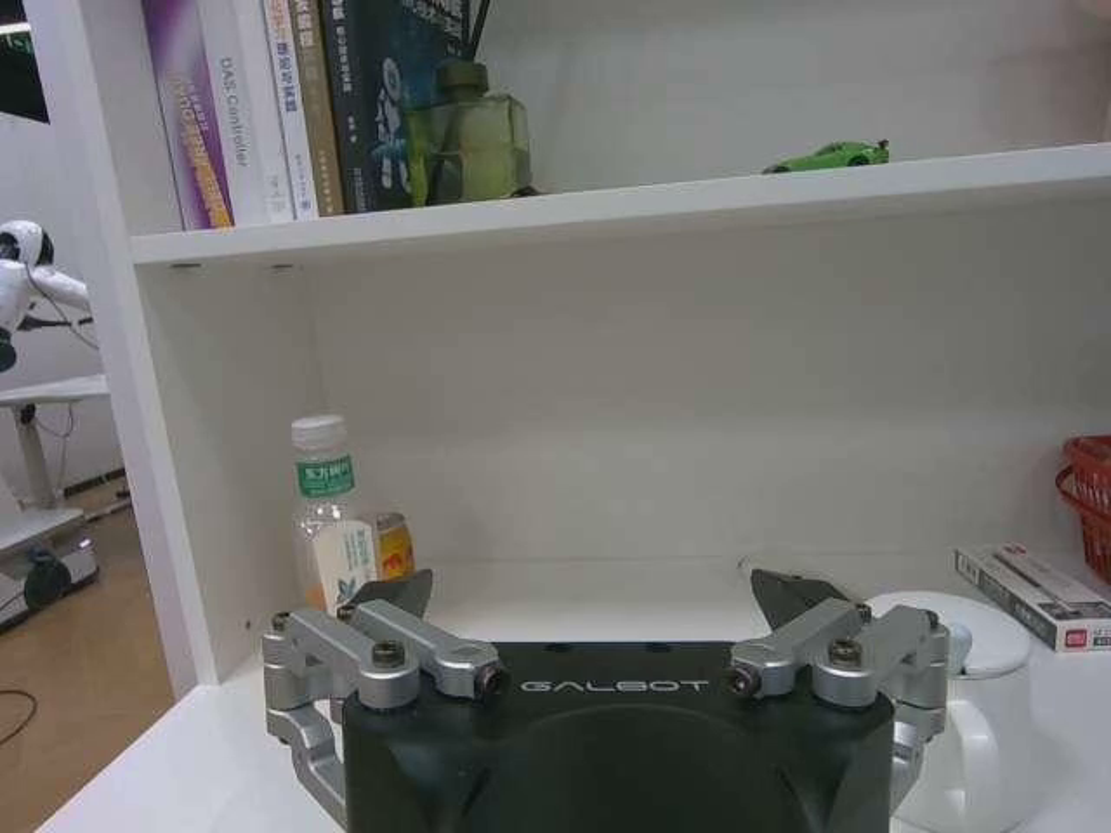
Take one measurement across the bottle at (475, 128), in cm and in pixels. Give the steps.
True size ≈ 9.4 cm
Edges: (409, 135), (526, 124)
Size in pixels = √((526 - 409)² + (135 - 124)²) = 118 px
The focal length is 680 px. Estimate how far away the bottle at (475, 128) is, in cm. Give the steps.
Depth = focal length · true size / size in pixels = 680 · 9.4 / 118 = 54.2 cm
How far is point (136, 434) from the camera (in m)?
0.775
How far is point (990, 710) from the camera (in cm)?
32.8
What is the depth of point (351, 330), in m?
0.708
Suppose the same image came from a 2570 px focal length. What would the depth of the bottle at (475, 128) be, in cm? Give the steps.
Depth = focal length · true size / size in pixels = 2570 · 9.4 / 118 = 204.7 cm
